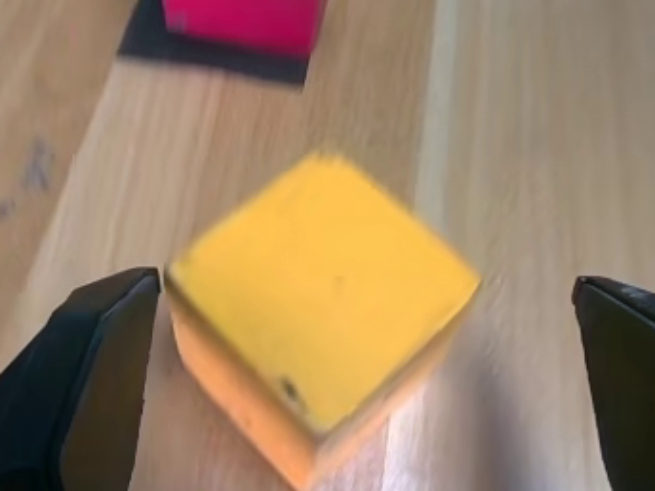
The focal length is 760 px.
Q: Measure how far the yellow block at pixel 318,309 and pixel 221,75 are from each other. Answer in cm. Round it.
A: 10 cm
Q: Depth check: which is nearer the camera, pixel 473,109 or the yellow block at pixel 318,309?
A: the yellow block at pixel 318,309
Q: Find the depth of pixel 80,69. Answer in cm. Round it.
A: 19 cm
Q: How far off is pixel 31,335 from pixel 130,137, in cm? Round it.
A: 5 cm
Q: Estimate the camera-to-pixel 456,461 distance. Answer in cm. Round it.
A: 14 cm
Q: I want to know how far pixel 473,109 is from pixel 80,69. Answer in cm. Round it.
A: 10 cm
